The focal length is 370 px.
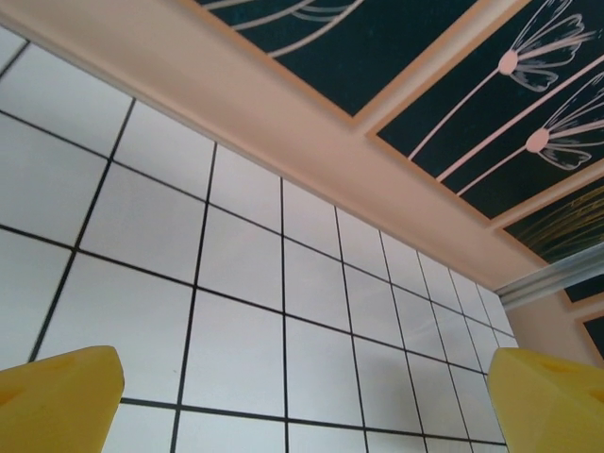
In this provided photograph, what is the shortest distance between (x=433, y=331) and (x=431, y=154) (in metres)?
0.264

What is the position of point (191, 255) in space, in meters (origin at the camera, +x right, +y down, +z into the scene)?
(-0.102, 0.025, 0.348)

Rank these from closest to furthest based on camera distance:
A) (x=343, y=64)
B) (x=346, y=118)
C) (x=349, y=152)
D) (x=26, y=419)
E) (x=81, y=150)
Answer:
1. (x=26, y=419)
2. (x=81, y=150)
3. (x=343, y=64)
4. (x=346, y=118)
5. (x=349, y=152)

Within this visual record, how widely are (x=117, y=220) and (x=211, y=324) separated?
0.120 m

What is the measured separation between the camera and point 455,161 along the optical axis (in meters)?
0.546

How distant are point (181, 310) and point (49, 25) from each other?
1.044 feet

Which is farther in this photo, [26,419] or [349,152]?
[349,152]

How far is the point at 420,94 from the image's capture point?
0.458 meters

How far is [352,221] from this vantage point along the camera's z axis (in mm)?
569

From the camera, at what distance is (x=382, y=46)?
409 mm

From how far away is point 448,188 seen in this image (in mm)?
591

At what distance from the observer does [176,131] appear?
0.419 metres

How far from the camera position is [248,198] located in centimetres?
44.2

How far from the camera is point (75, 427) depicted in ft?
0.249

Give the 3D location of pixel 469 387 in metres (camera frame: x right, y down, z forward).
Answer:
(0.249, 0.234, 0.545)

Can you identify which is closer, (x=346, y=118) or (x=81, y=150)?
(x=81, y=150)

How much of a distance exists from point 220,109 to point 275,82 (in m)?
0.077

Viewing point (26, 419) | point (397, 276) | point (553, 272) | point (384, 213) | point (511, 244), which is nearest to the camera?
point (26, 419)

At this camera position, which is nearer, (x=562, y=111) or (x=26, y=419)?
(x=26, y=419)

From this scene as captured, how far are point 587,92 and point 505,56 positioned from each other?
0.442ft

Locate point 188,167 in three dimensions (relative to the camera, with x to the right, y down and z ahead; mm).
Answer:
(-121, -66, 403)

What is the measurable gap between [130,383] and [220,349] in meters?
0.078

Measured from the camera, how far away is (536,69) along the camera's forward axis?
1.436 feet
